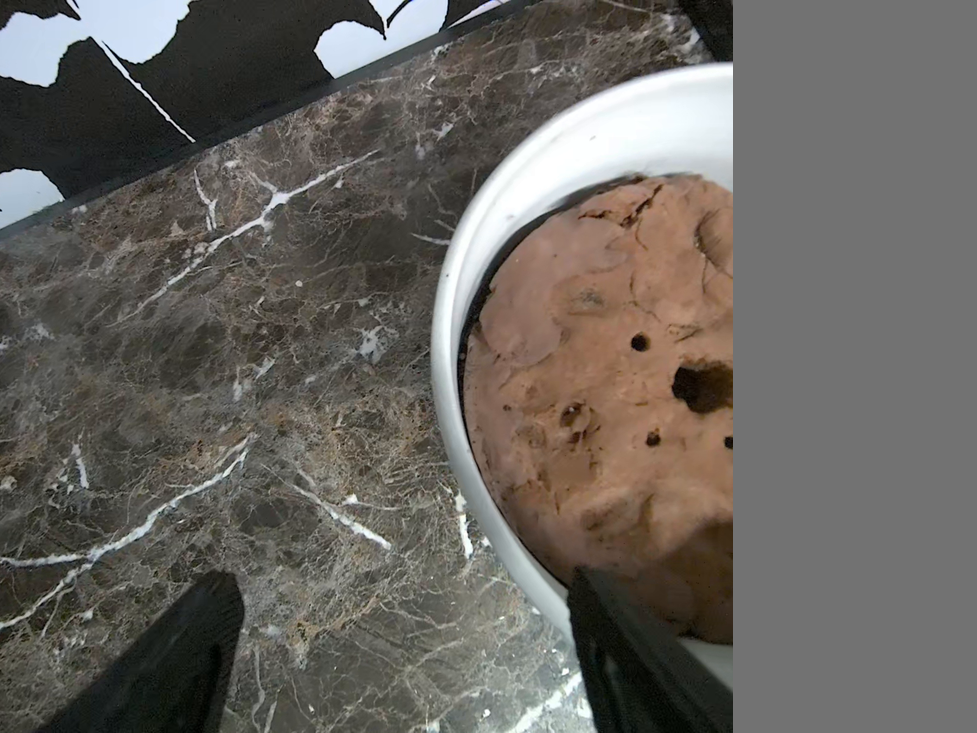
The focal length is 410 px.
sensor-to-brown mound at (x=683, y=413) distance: 16 cm
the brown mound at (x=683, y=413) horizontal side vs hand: right
